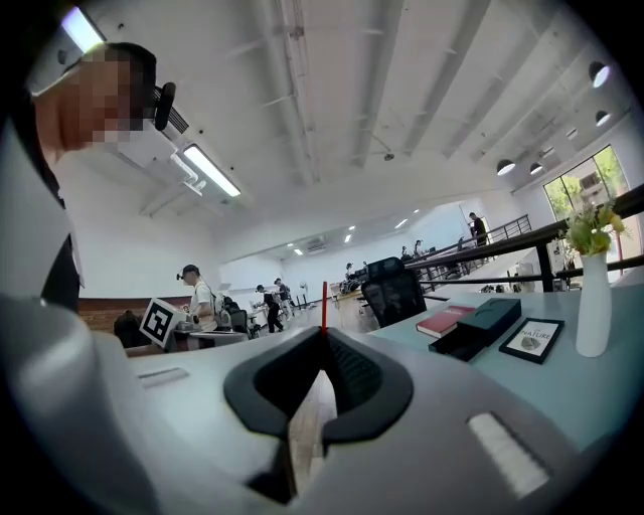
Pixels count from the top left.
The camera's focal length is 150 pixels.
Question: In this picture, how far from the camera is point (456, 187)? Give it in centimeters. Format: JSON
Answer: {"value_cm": 339.5}

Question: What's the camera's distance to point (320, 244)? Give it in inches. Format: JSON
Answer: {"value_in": 199.8}

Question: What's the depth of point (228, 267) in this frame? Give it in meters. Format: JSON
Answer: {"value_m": 3.626}

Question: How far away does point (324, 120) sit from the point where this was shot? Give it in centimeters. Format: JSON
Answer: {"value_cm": 208.4}

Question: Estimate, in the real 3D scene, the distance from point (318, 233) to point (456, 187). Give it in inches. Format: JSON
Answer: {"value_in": 166.9}

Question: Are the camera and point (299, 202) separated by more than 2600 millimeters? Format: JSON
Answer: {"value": true}

